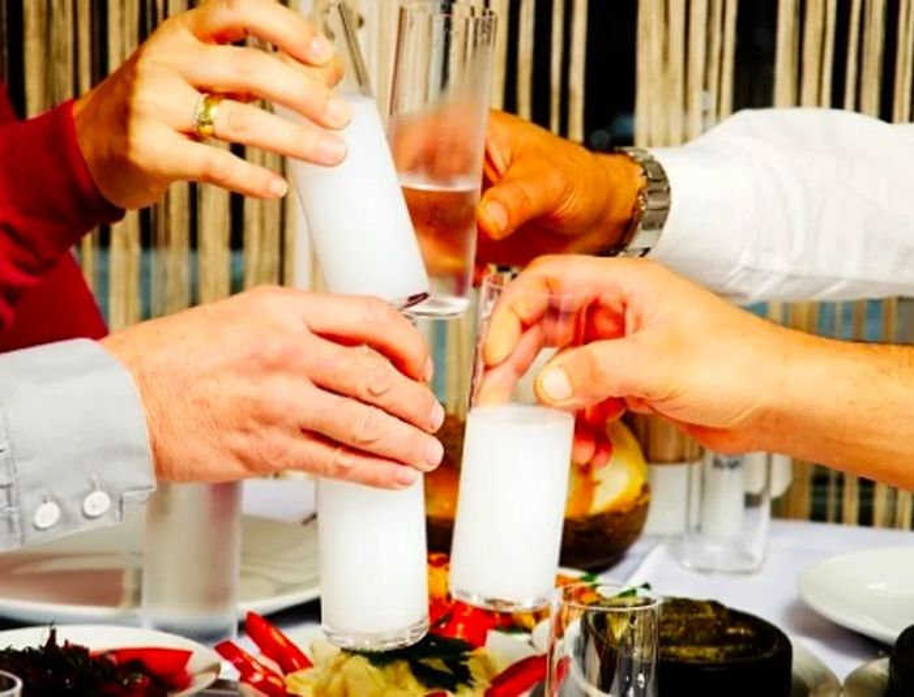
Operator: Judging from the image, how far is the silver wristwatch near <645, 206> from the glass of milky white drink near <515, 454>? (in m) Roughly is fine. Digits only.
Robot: 0.4
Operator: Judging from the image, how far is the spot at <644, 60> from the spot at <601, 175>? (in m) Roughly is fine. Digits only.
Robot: 0.3
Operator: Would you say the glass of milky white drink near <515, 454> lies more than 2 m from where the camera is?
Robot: nope
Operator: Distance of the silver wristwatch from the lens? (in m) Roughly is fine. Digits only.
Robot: 1.4
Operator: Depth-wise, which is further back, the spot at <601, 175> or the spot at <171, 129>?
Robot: spot at <601, 175>
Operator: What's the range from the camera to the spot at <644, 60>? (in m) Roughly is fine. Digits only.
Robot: 1.7
